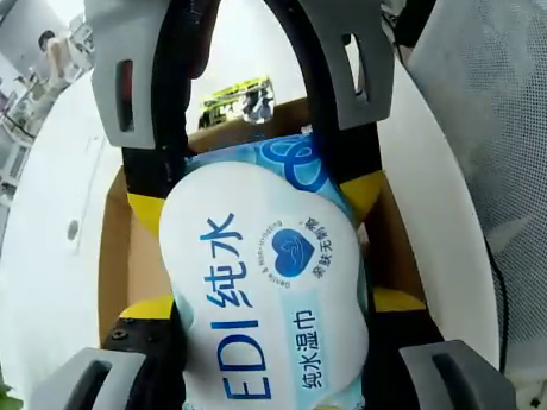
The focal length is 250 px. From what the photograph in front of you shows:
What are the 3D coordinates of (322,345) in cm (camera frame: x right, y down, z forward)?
(1.7, 4.8, 7.6)

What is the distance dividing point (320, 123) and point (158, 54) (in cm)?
6.0

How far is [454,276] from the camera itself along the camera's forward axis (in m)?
0.19

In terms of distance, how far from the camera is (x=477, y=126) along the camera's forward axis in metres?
0.22

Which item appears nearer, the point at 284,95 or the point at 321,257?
the point at 321,257

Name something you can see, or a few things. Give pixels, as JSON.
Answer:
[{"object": "mesh chair", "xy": [539, 145]}]

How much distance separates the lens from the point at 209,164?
9.7 cm

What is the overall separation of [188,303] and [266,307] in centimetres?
2.9

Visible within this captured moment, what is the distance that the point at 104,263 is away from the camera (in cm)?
24.4

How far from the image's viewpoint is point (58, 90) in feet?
5.97

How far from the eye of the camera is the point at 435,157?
0.24 meters

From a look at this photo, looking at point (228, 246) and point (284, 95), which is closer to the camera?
point (228, 246)

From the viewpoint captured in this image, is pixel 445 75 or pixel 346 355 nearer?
pixel 346 355

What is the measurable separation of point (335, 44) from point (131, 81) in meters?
0.07

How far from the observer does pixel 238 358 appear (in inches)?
3.06

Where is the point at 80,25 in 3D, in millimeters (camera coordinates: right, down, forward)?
(-3300, -2980, 2485)

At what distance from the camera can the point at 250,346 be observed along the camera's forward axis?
0.08 m

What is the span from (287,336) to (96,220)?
399mm
